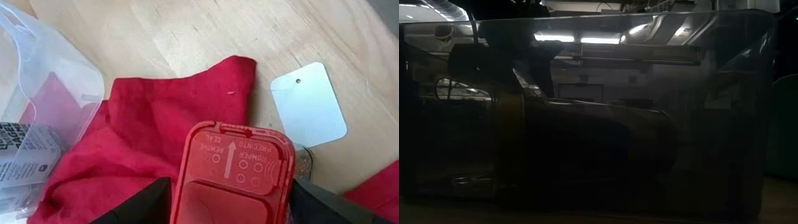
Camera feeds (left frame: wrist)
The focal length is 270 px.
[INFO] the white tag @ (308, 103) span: 5.0 centimetres
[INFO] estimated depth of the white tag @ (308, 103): 17.5 centimetres
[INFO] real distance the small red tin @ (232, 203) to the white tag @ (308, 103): 10.4 centimetres
